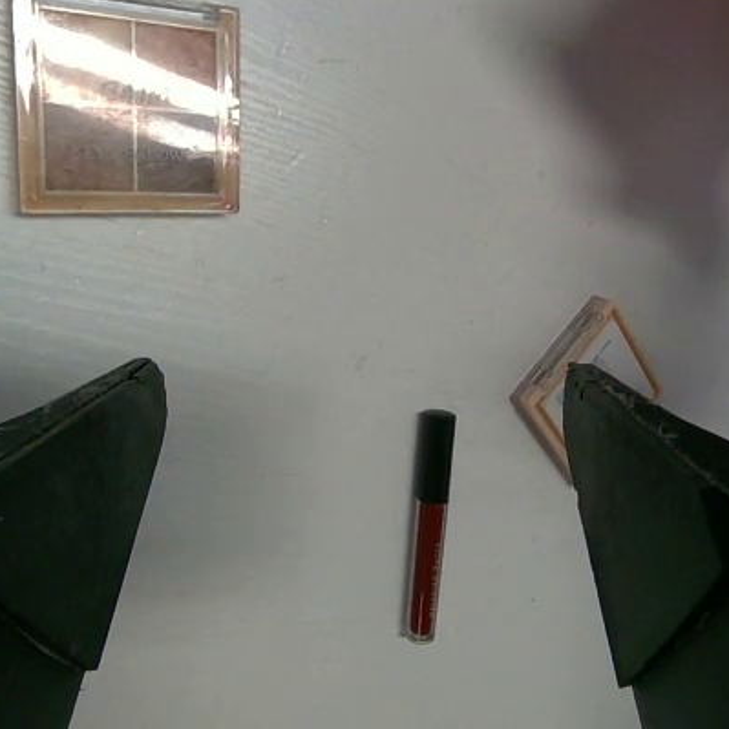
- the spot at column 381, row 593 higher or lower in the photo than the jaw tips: lower
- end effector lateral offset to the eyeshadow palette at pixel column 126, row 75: 3.1 inches to the left
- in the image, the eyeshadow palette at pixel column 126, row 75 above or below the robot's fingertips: above
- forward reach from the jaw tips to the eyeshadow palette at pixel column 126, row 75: 4.5 inches
